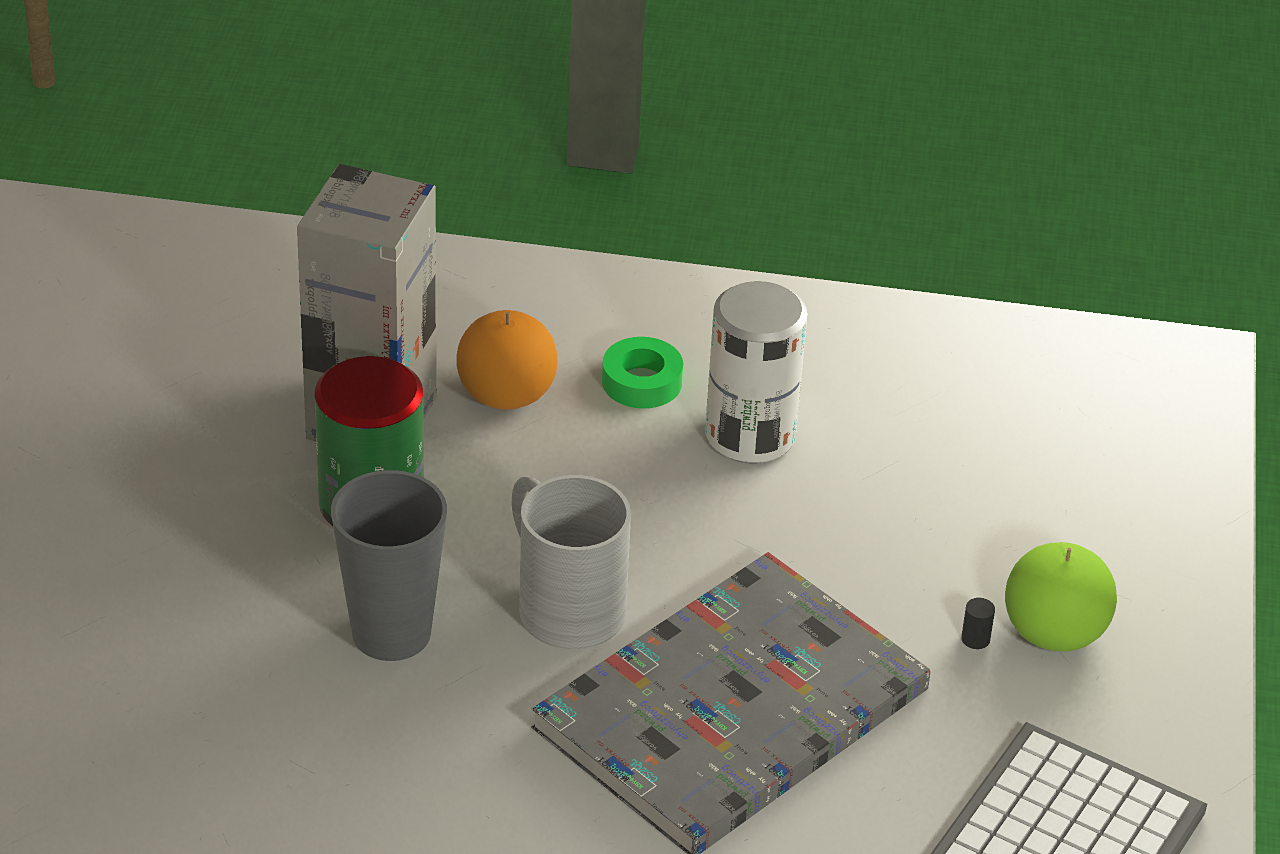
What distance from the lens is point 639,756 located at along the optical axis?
2.019 m

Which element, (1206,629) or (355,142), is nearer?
(1206,629)

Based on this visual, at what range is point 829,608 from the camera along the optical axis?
2127 millimetres

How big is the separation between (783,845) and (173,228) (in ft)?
2.505

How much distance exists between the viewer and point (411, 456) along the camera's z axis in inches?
84.76

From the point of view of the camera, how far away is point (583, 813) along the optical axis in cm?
200.5

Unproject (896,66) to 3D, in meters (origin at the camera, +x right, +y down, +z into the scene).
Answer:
(0.332, -0.466, 4.058)

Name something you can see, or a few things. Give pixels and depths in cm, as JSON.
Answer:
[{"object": "book", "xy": [730, 702], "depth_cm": 205.8}]

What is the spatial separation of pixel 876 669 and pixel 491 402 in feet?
1.208

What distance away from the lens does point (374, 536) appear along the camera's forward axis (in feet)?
6.881

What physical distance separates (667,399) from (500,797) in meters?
0.405

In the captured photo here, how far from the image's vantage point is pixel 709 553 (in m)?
2.190

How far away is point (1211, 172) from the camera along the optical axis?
12.835ft

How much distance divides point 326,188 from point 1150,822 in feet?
2.307

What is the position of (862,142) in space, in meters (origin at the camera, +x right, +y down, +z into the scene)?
(0.279, -0.357, 3.931)

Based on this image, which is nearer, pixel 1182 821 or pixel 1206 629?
pixel 1182 821

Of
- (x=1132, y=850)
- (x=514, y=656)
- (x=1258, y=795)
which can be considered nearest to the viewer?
(x=1132, y=850)

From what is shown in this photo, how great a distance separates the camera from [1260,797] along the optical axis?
3.131 m
